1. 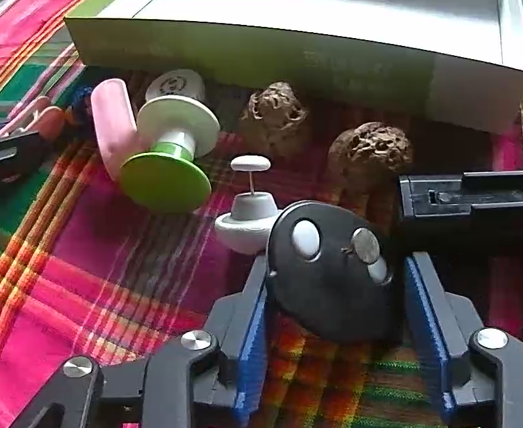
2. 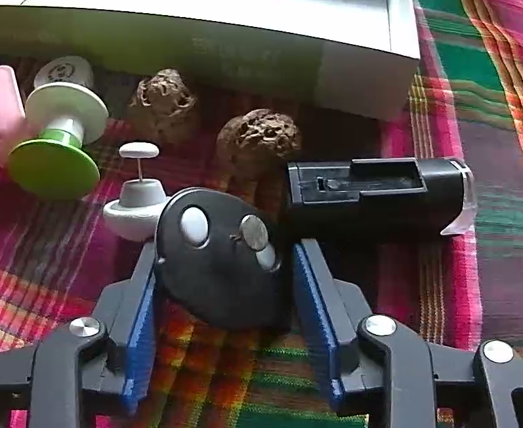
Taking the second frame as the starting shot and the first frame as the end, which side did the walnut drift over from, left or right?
Left.
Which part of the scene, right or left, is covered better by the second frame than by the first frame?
Right.
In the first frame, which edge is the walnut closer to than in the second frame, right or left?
Right.
